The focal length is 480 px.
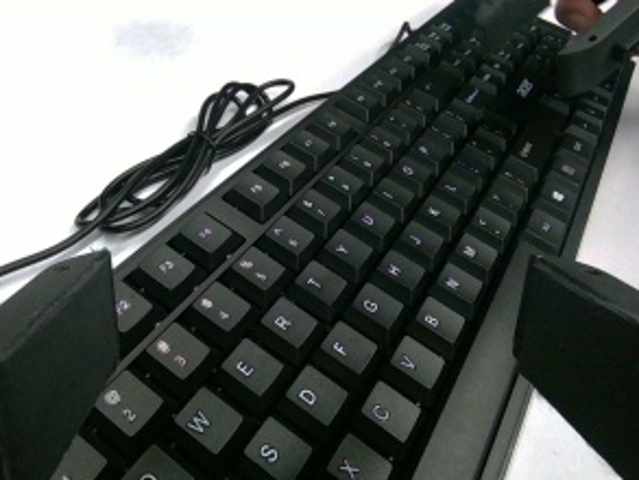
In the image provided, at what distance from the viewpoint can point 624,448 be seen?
7.2 cm

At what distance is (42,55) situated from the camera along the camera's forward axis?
242 millimetres

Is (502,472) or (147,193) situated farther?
(147,193)

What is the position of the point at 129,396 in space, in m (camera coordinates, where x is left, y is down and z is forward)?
(0.050, 0.041, 0.119)

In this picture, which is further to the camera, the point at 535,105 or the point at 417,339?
the point at 535,105

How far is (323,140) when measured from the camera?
0.210 meters

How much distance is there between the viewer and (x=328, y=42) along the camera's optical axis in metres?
0.309

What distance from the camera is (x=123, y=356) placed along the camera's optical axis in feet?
0.426

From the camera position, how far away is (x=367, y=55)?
1.009ft

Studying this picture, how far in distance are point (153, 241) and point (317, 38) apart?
8.23 inches

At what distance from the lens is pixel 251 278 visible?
151mm

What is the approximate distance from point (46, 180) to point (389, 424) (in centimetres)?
16.3

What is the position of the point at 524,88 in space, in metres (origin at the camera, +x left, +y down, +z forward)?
(-0.118, -0.088, 0.287)

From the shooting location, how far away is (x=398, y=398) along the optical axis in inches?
5.45

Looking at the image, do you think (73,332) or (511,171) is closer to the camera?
(73,332)

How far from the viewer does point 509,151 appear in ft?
0.787

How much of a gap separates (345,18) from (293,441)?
0.978 feet

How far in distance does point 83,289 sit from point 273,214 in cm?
10.1

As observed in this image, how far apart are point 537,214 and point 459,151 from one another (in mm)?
46

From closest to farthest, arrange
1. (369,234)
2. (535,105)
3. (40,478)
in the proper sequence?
1. (40,478)
2. (369,234)
3. (535,105)

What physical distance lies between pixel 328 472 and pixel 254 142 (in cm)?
15.8

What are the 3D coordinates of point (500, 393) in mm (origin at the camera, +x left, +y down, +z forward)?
(-55, 47, 149)

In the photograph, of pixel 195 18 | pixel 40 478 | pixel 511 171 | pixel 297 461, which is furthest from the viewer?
pixel 195 18
